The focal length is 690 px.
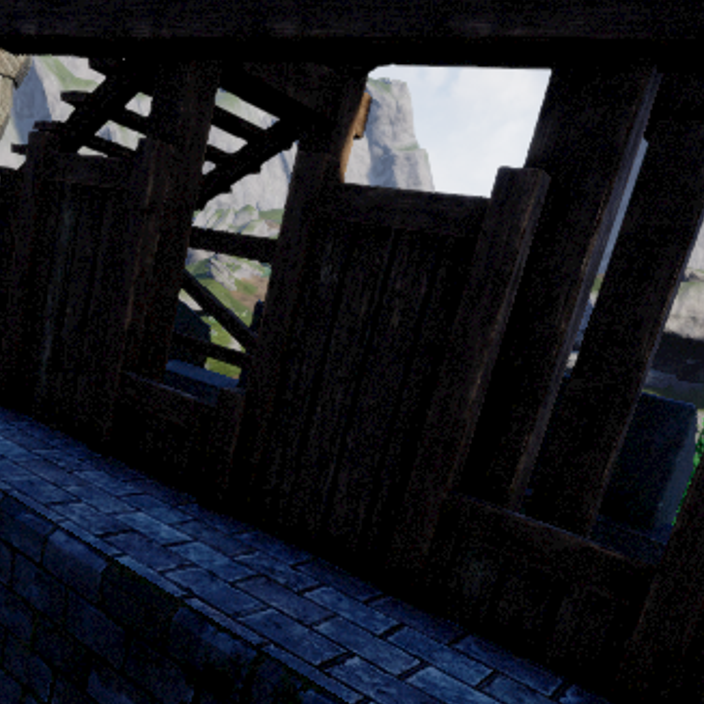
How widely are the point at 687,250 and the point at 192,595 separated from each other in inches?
135

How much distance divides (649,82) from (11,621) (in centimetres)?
344

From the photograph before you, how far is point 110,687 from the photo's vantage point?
2.33m

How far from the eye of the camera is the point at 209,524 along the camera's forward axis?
10.2ft

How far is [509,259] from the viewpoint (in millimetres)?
2708

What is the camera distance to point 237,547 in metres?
2.89

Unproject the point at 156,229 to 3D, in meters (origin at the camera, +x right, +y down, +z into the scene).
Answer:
(-1.08, -0.63, 3.80)

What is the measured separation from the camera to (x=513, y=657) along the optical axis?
2.50 metres

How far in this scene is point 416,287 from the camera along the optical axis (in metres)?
2.95

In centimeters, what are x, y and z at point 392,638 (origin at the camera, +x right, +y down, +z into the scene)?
(14, 105, 239)

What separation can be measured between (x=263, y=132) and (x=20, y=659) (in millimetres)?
4608

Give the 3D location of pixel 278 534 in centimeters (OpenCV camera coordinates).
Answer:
(-36, 89, 319)

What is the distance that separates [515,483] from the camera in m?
3.17

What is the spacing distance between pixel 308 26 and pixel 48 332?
2.24 metres

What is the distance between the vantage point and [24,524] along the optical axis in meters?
2.67

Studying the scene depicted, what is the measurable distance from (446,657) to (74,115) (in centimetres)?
479

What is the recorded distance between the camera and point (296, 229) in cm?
322
